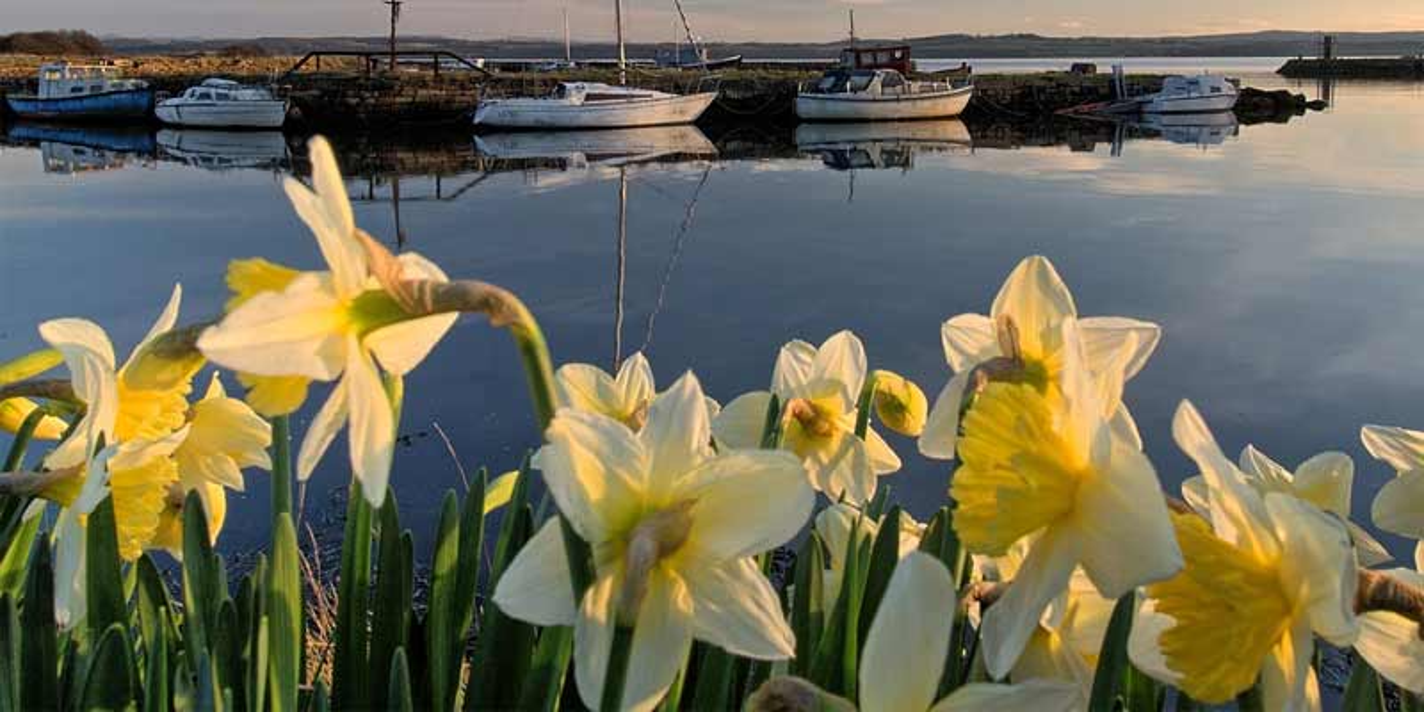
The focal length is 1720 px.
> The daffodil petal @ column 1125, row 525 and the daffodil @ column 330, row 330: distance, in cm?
I'd say 20.2 centimetres.
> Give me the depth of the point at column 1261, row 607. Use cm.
42.6 centimetres from the camera.
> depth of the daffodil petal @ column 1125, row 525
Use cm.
I'd estimate 42.5 centimetres.
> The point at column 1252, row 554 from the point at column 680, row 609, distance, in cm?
approx 14.2 centimetres
